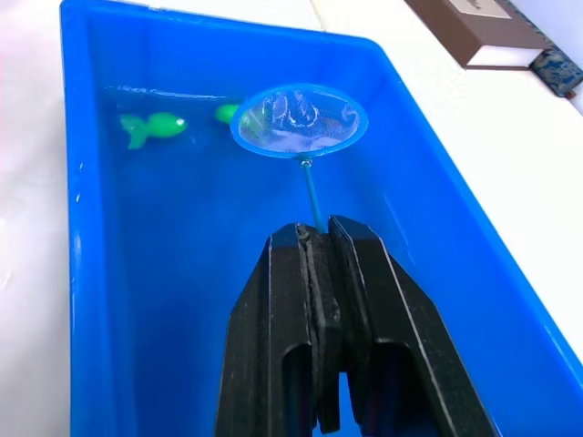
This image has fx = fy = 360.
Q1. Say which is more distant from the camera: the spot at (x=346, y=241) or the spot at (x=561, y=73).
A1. the spot at (x=561, y=73)

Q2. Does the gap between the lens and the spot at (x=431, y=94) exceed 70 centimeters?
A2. no

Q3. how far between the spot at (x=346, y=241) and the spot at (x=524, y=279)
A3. 14.5 centimeters

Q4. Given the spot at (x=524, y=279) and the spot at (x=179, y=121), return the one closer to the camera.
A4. the spot at (x=524, y=279)

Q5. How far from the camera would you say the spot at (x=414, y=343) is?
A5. 5.6 centimeters

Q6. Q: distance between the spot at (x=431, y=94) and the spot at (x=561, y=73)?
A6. 25.3 centimeters

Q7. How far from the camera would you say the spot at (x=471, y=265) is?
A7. 19.2 centimeters

